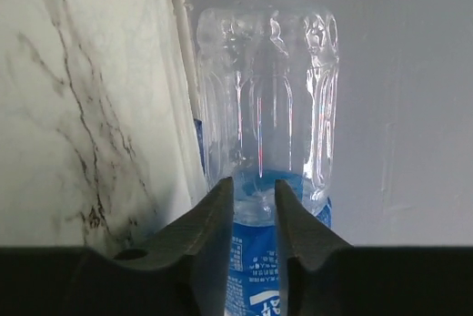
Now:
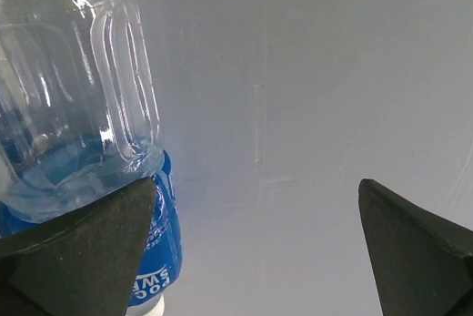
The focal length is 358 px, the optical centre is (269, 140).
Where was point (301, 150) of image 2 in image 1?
[417, 177]
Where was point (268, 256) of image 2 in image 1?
hidden
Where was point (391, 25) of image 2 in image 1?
out of view
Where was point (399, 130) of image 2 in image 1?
out of view
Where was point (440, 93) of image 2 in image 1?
out of view
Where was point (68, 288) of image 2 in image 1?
on the gripper
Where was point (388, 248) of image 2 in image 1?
on the gripper
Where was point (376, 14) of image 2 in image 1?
out of view
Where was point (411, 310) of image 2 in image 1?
on the gripper
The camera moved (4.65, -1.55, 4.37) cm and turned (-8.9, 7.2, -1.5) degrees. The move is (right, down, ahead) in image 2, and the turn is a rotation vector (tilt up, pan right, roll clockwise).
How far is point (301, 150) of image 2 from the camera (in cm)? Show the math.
Match in image 1: (417, 177)
Lens distortion: small
With the camera's turn undone = (417, 177) rotated by (8.9, -7.2, 1.5) degrees = (366, 124)
Parallax in x = 366 - 301 = 65 px
Pixels from centre = 366 - 269 = 97 px
Depth = (focal length · move right - pixels from centre · move ahead) / parallax = (358 · 4.65 - 97 · 4.37) / 65 = (1664.7 - 423.89) / 65 = 1240.81 / 65 = 19.1 cm
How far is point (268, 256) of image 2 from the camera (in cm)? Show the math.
Match in image 1: hidden, so can't triangulate
Estimated depth ≈ 23.7 cm
